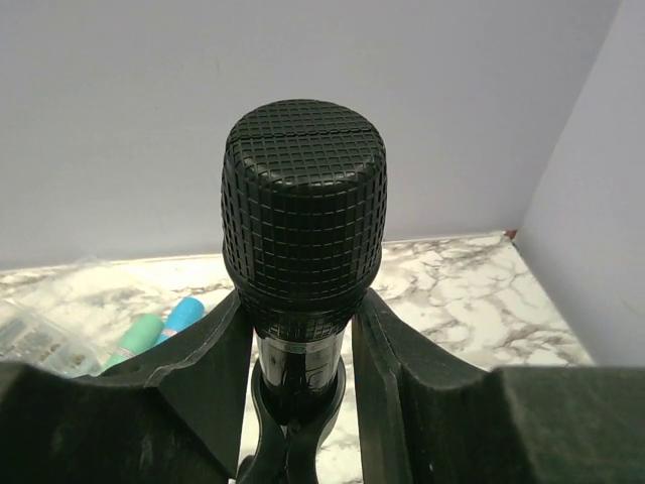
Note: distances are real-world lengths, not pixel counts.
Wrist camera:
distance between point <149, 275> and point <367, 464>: 25.9 in
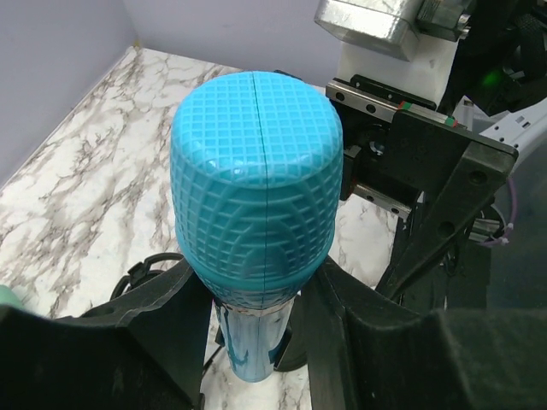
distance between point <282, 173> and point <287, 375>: 17.9 in
